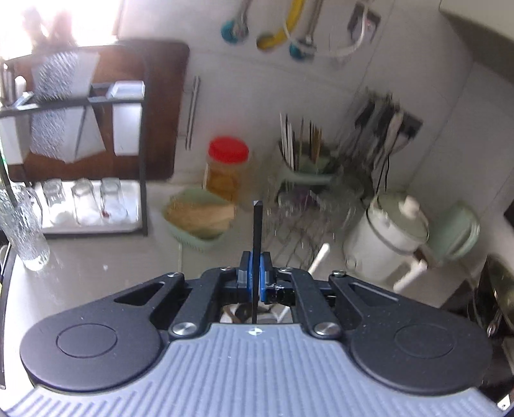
> How wide is the red lid from the gripper's point of view? Reply in plain English.
The red lid is approximately 0.09 m in width.
